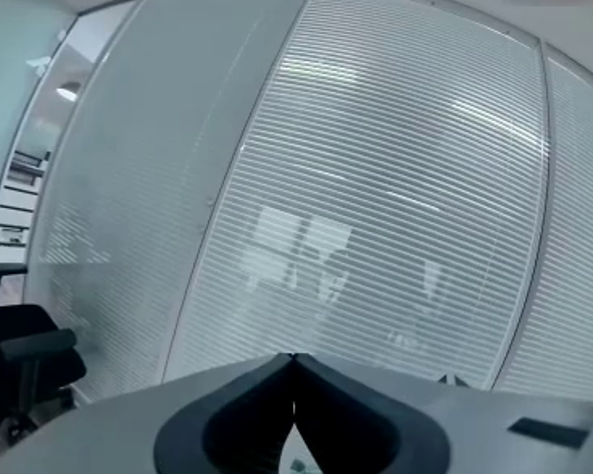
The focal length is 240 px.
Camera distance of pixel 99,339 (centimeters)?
85.1 cm.

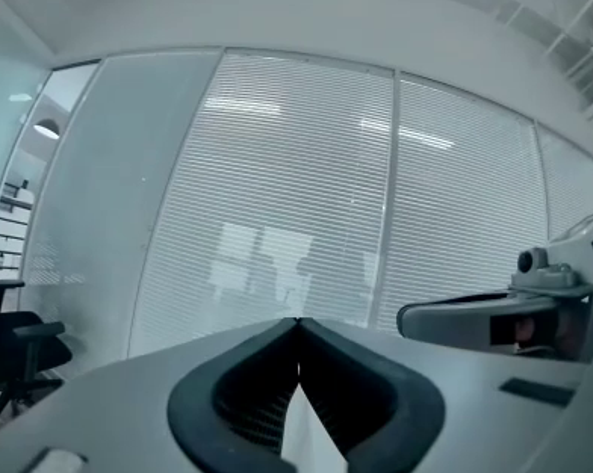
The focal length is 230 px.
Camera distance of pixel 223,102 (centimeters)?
112.3 cm.

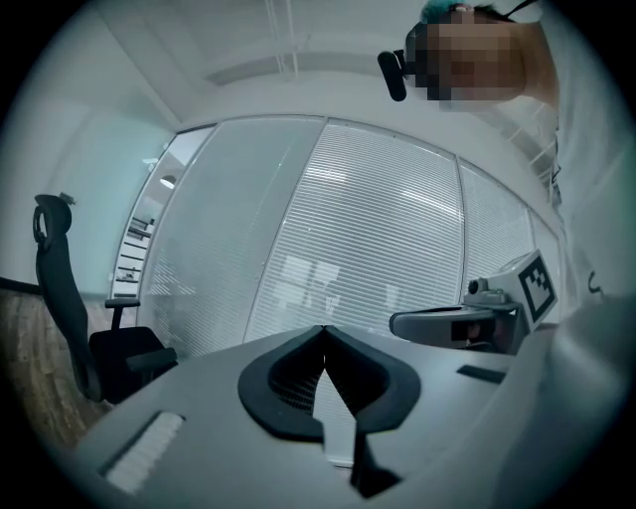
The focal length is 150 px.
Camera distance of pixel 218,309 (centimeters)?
74.3 cm.

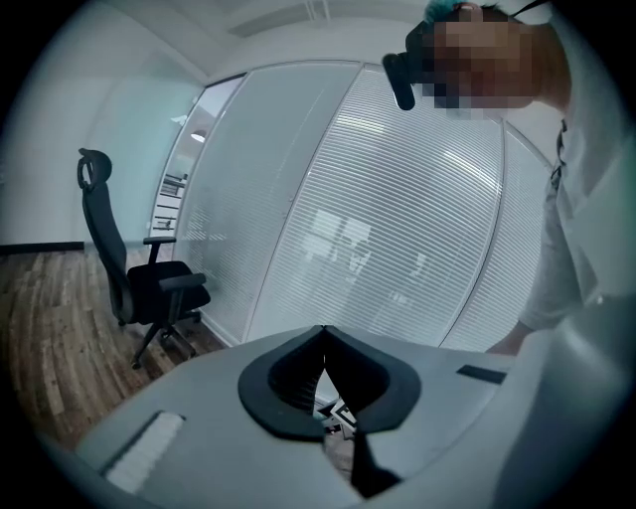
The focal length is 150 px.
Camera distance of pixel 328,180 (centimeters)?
76.3 cm.

